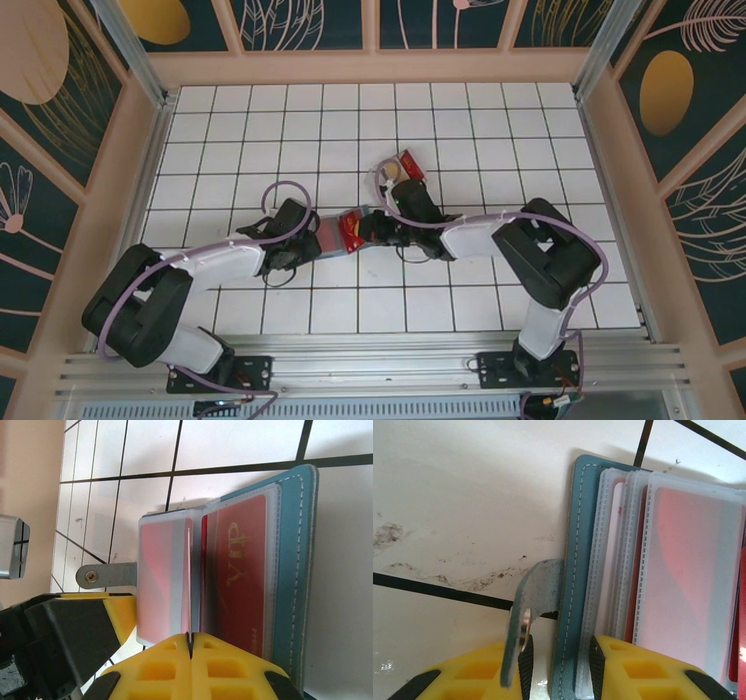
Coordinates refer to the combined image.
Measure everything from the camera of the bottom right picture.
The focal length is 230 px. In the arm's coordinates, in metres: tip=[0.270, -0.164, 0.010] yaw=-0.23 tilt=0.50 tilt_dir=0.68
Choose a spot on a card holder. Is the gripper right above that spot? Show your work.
Card holder: pixel (571, 536)
Spot straight below the gripper: (561, 645)
Error right in the image ≈ 0.003 m
Error up in the image ≈ 0.044 m
Image right, in the arm's axes = (cos(yaw), sin(yaw)) = (cos(-0.23), sin(-0.23)) = (0.974, -0.228)
Image up, in the arm's axes = (-sin(yaw), cos(yaw)) = (0.228, 0.974)
Move = error right × image right + error up × image up = 0.003 × (0.974, -0.228) + 0.044 × (0.228, 0.974) = (0.013, 0.042) m
Goal = tip + move = (0.270, -0.164) + (0.013, 0.042) = (0.283, -0.122) m
Distance to move = √(0.013² + 0.042²) = 0.044 m
Lined up (within 0.02 m)? 0.044 ≥ 0.02, so no
